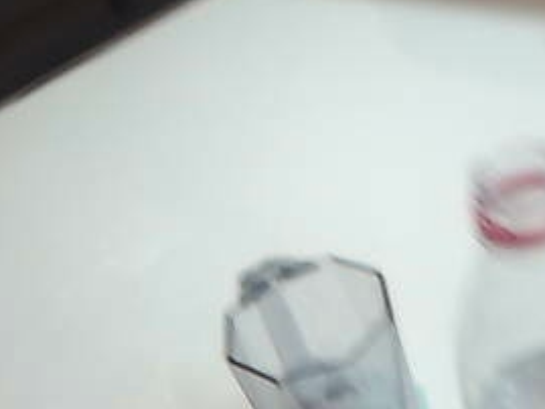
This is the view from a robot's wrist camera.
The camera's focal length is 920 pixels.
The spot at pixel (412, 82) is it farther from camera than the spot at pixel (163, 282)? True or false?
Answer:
True
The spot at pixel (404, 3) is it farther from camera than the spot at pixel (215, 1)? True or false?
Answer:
False
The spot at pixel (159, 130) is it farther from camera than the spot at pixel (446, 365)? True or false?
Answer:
True
